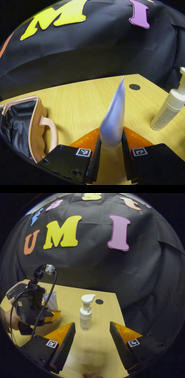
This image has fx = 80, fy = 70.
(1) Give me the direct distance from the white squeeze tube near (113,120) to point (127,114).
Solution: Around 6 inches.
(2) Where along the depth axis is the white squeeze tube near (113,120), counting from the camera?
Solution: Around 3 inches.
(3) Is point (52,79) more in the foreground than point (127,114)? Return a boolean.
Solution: False
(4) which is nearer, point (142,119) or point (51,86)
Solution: Point (142,119).
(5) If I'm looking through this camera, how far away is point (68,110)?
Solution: Around 10 inches.
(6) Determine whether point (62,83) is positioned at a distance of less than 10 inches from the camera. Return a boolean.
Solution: False
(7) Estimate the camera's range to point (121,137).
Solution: Around 4 inches.
